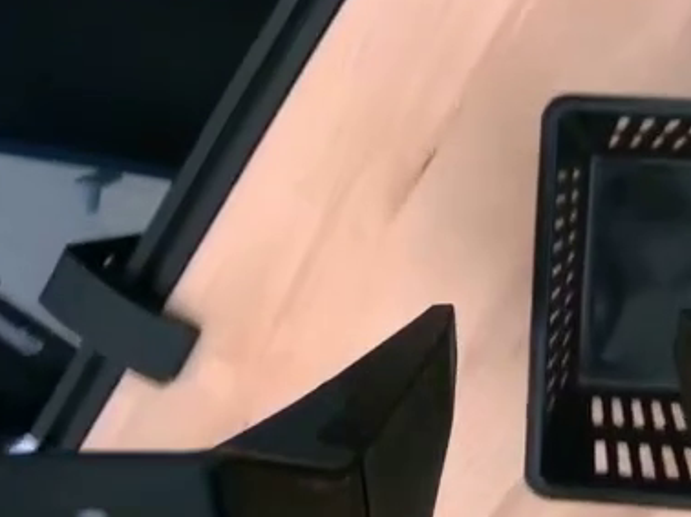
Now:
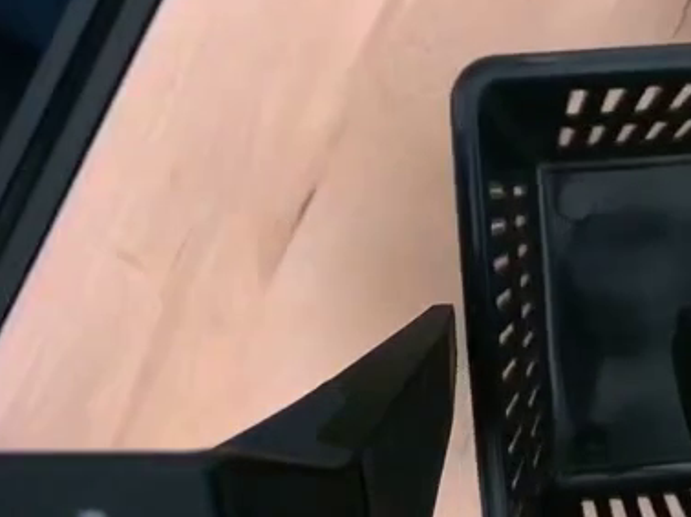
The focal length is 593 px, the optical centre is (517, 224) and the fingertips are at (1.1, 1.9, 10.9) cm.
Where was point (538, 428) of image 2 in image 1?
[568, 339]
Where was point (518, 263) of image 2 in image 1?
[569, 224]
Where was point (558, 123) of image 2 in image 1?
[610, 133]
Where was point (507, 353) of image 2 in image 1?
[555, 283]
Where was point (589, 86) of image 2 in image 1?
[633, 115]
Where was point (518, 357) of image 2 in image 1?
[562, 287]
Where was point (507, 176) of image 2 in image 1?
[570, 164]
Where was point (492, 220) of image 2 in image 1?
[563, 193]
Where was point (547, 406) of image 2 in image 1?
[576, 325]
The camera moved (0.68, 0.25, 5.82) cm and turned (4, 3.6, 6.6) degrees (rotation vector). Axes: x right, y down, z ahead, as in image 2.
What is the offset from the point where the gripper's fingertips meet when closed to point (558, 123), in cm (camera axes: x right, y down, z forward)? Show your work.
Same point in image 1: (610, 133)
Lens distortion: small
Without the rotation = (610, 133) rotated by (-4, -3.6, -6.6) degrees = (563, 168)
Parallax in y = 168 - 123 = 45 px
Pixels from centre = 168 - 224 = -56 px
Depth = (focal length * move down - pixels from centre * move ahead) / parallax = (593 * 0.25 - (-56) * 5.82) / 45 = (148.25 - (-325.92)) / 45 = 474.17 / 45 = 10.5 cm
Right of the camera = (x - centre x) * depth / focal length = (558 - 517) * 10.5 / 593 = 0.7 cm
Down from the camera = (y - centre y) * depth / focal length = (123 - 224) * 10.5 / 593 = -1.8 cm
Offset = (right, down, depth) - fingertips = (0.7, -1.8, 10.5) - (1.1, 1.9, 10.9) = (-0.4, -3.7, -0.4) cm
Would closing now pinch that exact spot? no
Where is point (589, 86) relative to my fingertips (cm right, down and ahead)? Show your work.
Same point in image 1: (633, 115)
Lens distortion: small
Without the rotation = (633, 115) rotated by (-4, -3.6, -6.6) degrees = (583, 148)
Parallax in y = 148 - 86 = 62 px
Pixels from centre = 148 - 224 = -76 px
Depth = (focal length * move down - pixels from centre * move ahead) / parallax = (593 * 0.25 - (-76) * 5.82) / 62 = (148.25 - (-442.32)) / 62 = 590.57 / 62 = 9.5 cm
Right of the camera = (x - centre x) * depth / focal length = (589 - 517) * 9.5 / 593 = 1.2 cm
Down from the camera = (y - centre y) * depth / focal length = (86 - 224) * 9.5 / 593 = -2.2 cm
Offset = (right, down, depth) - fingertips = (1.2, -2.2, 9.5) - (1.1, 1.9, 10.9) = (0.1, -4.1, -1.4) cm
Would closing now pinch that exact spot? no
